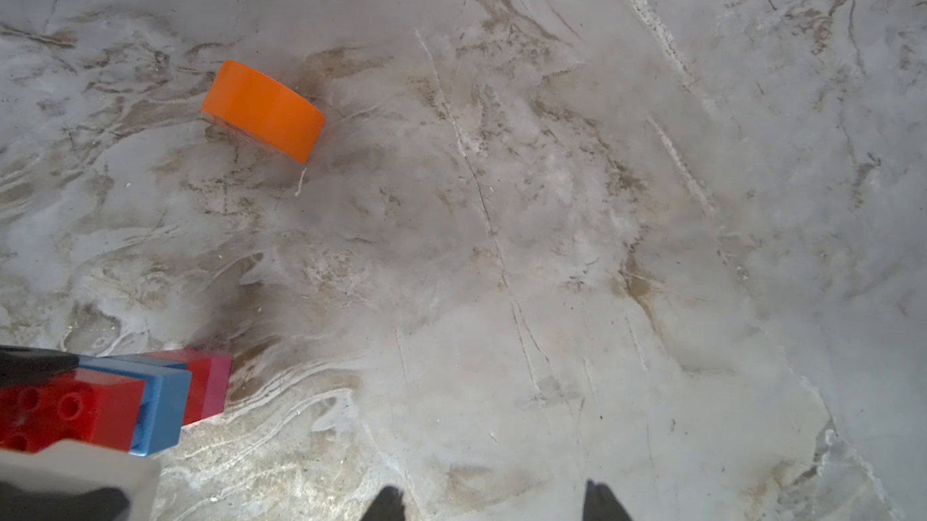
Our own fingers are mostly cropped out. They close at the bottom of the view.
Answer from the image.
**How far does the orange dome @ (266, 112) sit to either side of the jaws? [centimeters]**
Left: 13.3 centimeters

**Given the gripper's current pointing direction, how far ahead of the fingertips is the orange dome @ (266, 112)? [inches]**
7.8 inches

